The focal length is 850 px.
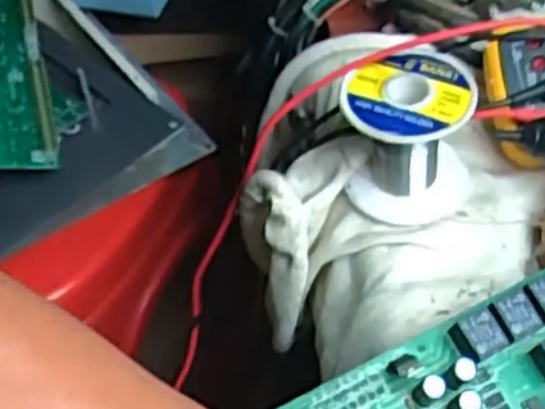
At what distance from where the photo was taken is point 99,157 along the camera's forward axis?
0.646m

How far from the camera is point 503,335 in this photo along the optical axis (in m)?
0.336

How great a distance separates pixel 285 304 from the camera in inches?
18.79

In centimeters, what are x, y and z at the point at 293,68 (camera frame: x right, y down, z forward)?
(1.3, -8.4, 52.7)

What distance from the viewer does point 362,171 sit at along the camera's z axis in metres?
0.447

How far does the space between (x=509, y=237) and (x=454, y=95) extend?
7.8cm

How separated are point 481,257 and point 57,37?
0.447 metres

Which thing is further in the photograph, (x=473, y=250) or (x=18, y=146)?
(x=18, y=146)

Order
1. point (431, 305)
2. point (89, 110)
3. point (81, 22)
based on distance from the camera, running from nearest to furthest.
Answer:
point (431, 305)
point (89, 110)
point (81, 22)

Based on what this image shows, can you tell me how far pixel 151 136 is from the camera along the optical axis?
656mm

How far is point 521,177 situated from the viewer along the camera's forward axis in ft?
1.473

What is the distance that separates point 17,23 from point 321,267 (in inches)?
13.29

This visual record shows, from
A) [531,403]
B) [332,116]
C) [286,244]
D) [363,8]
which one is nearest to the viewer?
[531,403]

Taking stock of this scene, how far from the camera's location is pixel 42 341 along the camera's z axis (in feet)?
0.896

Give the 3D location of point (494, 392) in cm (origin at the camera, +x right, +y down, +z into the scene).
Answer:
(9.0, 7.7, 33.8)

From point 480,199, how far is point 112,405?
0.791 feet

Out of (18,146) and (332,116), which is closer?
(332,116)

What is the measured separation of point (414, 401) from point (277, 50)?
328mm

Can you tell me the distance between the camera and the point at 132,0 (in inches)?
31.21

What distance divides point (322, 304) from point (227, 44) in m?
0.495

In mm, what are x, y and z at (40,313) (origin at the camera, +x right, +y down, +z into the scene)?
(-75, 36, 284)

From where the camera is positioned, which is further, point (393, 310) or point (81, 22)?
point (81, 22)

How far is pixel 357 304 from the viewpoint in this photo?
426mm
